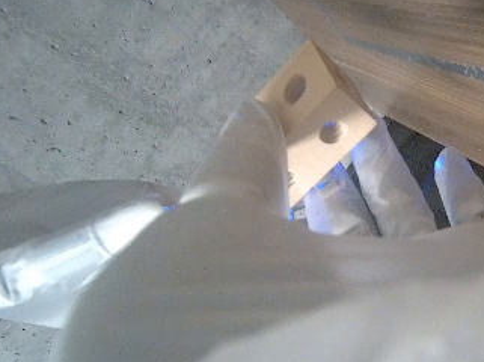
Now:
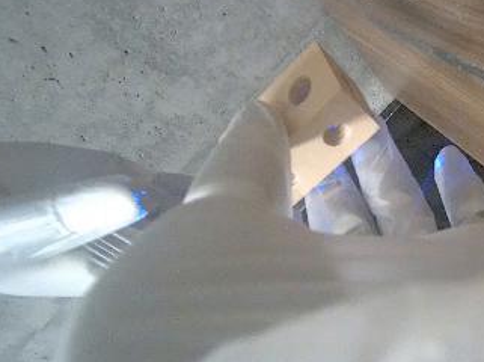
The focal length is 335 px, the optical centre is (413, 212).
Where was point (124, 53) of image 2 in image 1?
[119, 113]
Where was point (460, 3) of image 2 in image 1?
[428, 3]
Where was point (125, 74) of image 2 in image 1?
[122, 133]
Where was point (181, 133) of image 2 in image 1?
[182, 181]
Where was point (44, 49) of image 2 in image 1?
[43, 121]
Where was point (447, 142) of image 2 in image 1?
[441, 146]
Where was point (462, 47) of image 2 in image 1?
[437, 46]
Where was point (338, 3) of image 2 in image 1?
[316, 32]
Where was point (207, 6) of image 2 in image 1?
[192, 56]
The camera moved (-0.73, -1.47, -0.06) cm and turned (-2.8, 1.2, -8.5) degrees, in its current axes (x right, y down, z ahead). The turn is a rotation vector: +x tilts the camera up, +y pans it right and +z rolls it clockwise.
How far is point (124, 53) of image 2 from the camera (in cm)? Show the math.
Same point in image 1: (119, 113)
Lens distortion: small, but non-square pixels can throw off triangulation
Depth ≈ 55.1 cm
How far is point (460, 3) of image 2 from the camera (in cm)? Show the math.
Same point in image 1: (428, 3)
Lens distortion: small, but non-square pixels can throw off triangulation
Depth ≈ 27.1 cm
